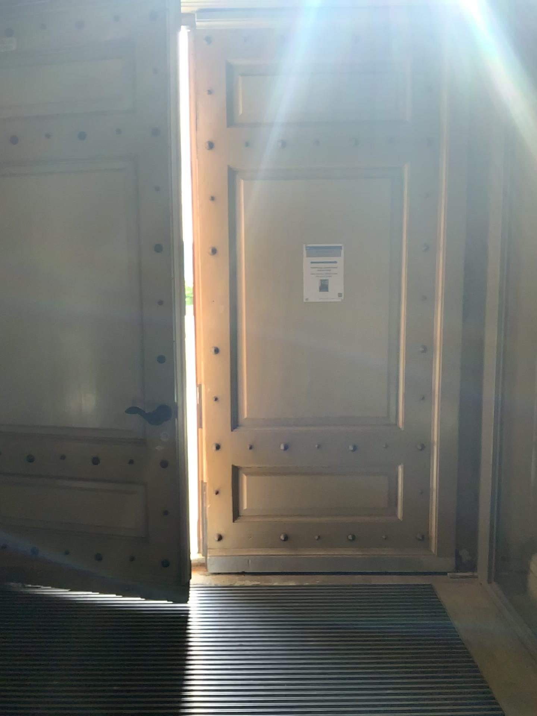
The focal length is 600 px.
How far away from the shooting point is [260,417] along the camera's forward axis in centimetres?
322

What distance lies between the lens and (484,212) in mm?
2939

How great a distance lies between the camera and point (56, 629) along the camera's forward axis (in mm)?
2719

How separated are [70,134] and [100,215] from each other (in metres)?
0.41

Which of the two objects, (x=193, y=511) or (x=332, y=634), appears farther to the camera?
(x=193, y=511)

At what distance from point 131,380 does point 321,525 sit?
1.30 metres

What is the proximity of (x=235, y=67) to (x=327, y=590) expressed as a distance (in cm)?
270

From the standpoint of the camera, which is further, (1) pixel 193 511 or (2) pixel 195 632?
(1) pixel 193 511

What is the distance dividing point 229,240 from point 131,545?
5.36 feet

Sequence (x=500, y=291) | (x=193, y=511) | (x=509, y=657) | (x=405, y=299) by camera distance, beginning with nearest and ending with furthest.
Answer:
(x=509, y=657) → (x=500, y=291) → (x=405, y=299) → (x=193, y=511)

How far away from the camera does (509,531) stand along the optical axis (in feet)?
10.1

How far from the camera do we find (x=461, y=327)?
3.08 metres

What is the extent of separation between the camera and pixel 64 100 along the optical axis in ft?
9.33

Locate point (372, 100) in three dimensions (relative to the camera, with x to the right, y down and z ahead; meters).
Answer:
(0.53, -1.26, 3.02)

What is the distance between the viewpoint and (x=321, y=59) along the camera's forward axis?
3000mm

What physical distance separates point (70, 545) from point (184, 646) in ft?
2.85

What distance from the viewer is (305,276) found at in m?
3.12

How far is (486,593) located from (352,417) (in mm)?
1100

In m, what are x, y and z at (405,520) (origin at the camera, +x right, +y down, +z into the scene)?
(0.75, 0.92, 3.25)

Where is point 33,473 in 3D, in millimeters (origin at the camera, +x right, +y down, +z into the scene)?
(-1217, 638, 3117)

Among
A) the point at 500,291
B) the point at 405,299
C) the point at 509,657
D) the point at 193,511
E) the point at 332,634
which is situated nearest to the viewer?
the point at 509,657

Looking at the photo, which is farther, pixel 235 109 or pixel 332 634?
pixel 235 109

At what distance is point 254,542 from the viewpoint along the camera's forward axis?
3.28 m
